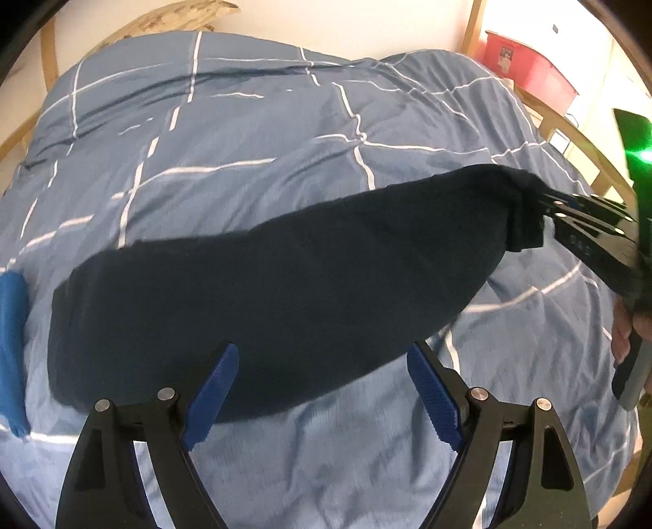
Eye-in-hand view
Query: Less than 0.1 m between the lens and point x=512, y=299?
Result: No
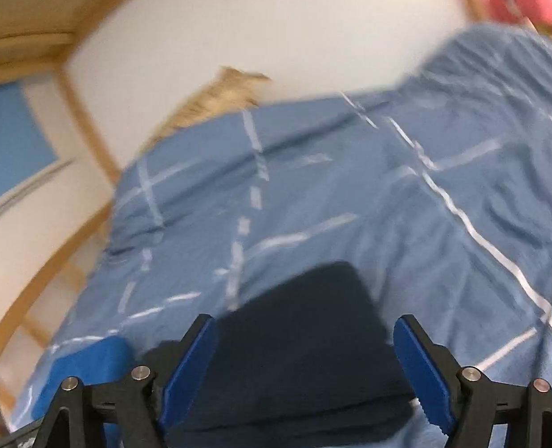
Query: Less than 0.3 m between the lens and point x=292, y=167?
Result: No
